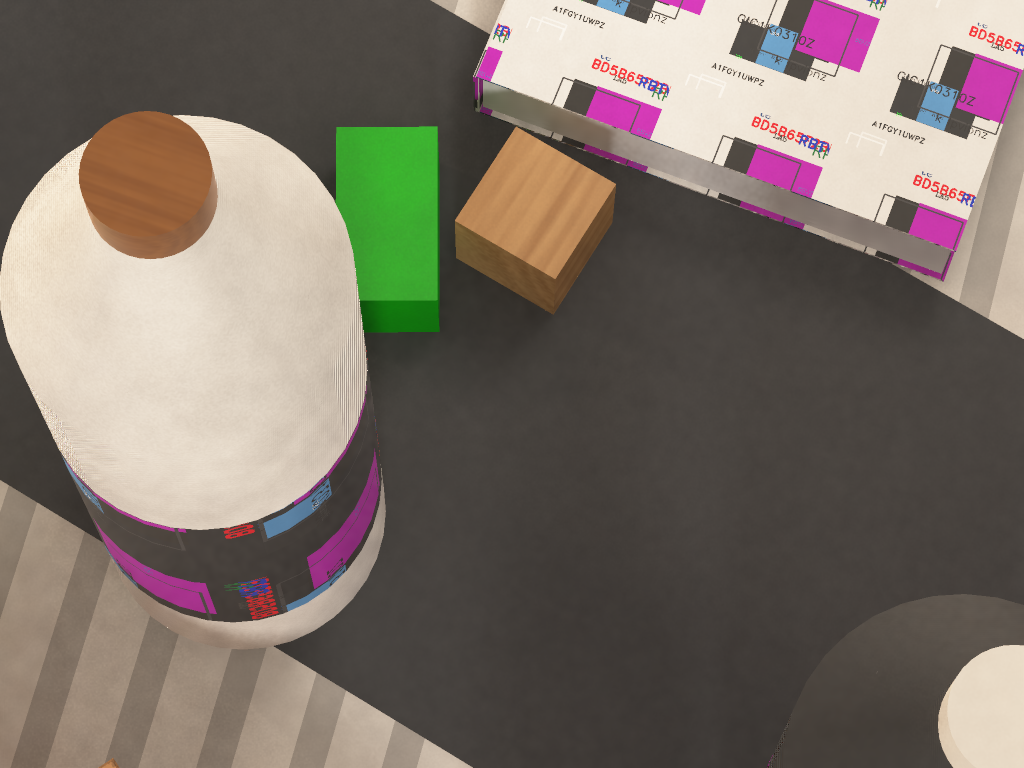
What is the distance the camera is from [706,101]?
1.060 meters

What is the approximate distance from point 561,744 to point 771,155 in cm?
19.5

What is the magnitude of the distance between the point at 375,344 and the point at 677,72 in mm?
129

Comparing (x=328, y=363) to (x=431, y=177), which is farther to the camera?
(x=431, y=177)

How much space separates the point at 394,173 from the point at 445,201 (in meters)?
0.037

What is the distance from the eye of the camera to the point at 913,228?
1.048 metres

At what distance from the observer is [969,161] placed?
1055 mm

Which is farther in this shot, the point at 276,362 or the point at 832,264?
the point at 832,264

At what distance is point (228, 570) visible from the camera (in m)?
0.939

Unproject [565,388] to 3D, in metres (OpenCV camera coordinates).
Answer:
(0.017, 0.001, 1.065)

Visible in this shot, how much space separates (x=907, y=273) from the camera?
107.7 centimetres

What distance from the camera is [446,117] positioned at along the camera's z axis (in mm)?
1091

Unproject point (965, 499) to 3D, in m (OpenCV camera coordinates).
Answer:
(0.142, 0.036, 1.056)

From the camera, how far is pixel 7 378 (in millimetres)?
1066

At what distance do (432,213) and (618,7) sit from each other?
91 mm

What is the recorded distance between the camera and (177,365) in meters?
0.797

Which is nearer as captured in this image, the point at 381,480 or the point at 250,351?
the point at 250,351

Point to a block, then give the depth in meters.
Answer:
[534,220], 1.043 meters
